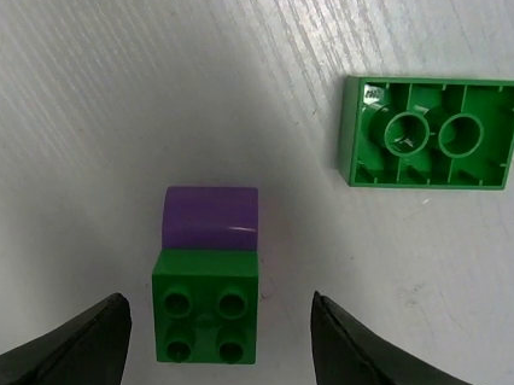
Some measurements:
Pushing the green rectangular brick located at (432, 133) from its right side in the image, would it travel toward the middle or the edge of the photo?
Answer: The middle
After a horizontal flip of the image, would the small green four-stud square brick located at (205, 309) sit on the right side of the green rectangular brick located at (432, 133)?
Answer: Yes
